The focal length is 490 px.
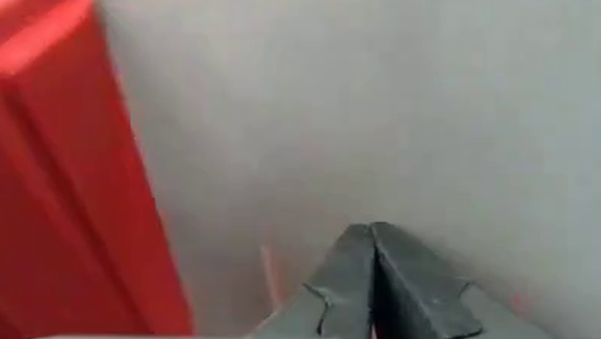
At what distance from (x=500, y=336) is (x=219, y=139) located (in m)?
0.073

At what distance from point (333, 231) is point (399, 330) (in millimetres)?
34

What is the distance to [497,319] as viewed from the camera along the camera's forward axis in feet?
0.201

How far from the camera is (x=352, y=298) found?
69 mm

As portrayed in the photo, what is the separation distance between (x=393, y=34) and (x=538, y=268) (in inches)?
2.00

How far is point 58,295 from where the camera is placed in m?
0.129

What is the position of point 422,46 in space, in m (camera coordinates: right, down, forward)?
(0.020, -0.020, 0.079)

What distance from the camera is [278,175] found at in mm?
108

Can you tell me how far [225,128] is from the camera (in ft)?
0.355

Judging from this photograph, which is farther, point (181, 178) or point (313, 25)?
point (181, 178)

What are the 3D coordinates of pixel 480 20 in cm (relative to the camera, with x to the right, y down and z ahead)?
(2.7, -2.3, 7.3)

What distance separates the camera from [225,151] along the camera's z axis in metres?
0.112

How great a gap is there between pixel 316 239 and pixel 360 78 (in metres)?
0.041

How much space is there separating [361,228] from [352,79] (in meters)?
0.030

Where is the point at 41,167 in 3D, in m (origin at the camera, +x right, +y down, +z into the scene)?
(-0.058, 0.000, 0.114)

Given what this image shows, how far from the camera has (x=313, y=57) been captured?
3.50 inches

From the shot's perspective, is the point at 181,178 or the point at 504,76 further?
the point at 181,178

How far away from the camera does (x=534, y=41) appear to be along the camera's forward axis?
0.233ft

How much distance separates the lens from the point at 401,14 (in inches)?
3.06

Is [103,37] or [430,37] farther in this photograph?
[103,37]
